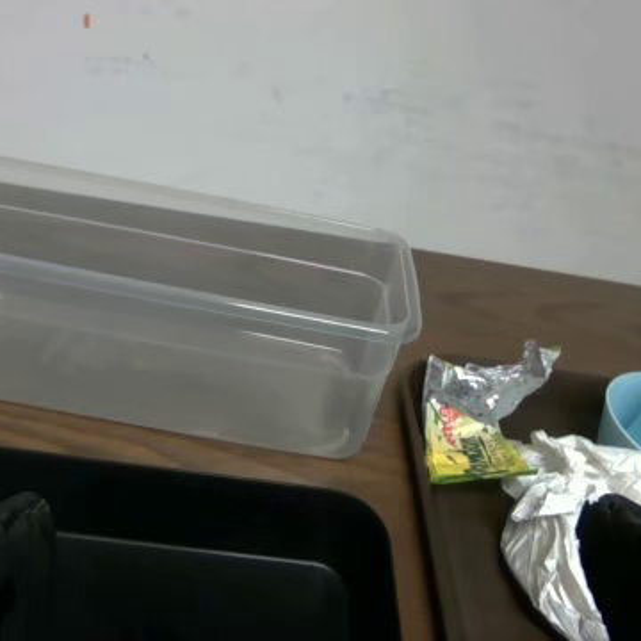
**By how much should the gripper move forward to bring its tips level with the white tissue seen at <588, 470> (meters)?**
0.172 m

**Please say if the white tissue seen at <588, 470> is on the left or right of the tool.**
right

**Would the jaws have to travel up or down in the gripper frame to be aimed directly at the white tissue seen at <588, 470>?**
down

